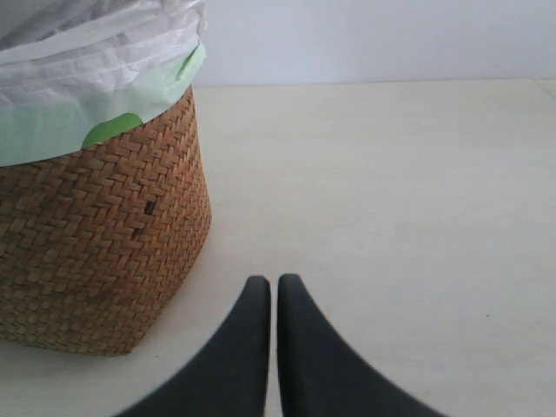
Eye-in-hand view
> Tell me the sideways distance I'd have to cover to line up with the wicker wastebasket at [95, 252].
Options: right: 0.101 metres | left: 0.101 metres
left: 0.101 metres
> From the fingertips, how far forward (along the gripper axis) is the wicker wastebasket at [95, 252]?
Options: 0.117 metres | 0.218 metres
0.117 metres
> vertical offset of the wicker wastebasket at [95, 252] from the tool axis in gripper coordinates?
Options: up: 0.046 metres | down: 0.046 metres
down: 0.046 metres
